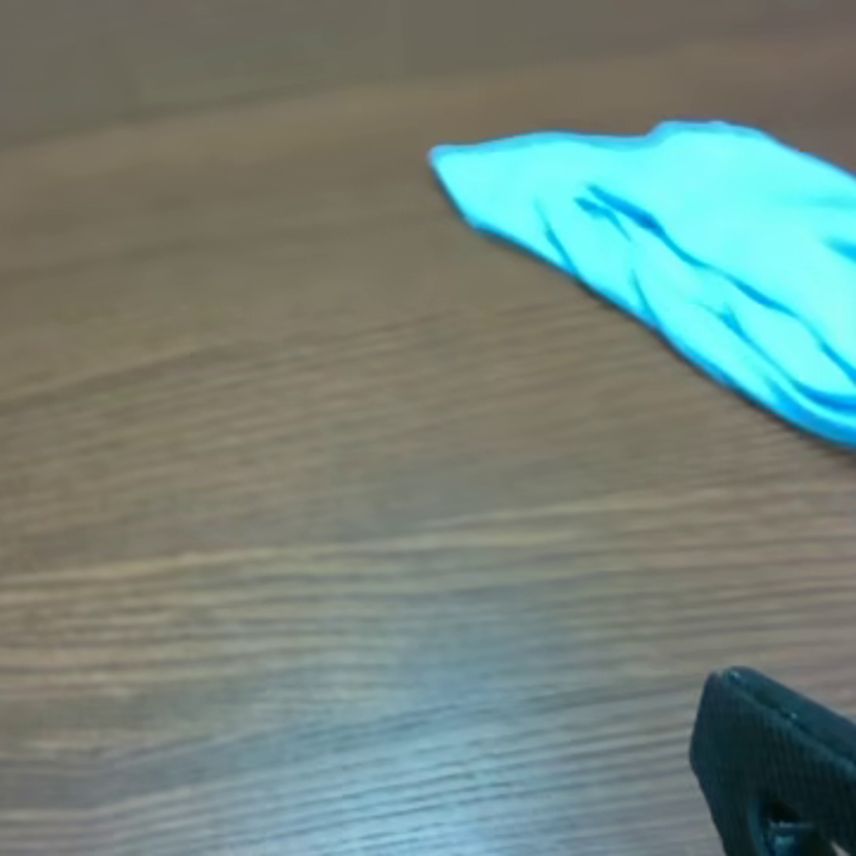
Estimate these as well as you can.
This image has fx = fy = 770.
is the cloth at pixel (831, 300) more right than the gripper fingers
Return JSON.
Answer:
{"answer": true}
How far ahead of the fingertips, in the direction they point, is the cloth? (in mm) Return JSON.
Answer:
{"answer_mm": 256}
